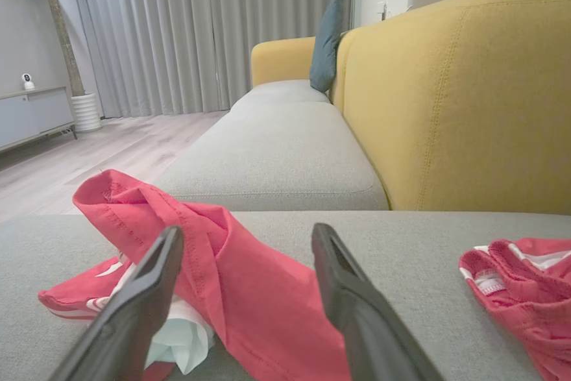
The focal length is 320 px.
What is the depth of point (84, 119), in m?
3.322
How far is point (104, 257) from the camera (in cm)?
41.7
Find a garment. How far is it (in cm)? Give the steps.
Location: (246, 286)
Edge pixels: (202, 317), (268, 247)
Apparent span = √((268 - 202)² + (317 - 247)²) = 96 px
Real span ≈ 6.8 cm
Distance from the camera = focal length × real span / apparent span = 320 × 6.8 / 96 = 22.7 cm
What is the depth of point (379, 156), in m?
0.772
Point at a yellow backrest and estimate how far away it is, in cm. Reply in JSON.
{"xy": [483, 80], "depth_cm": 47.3}
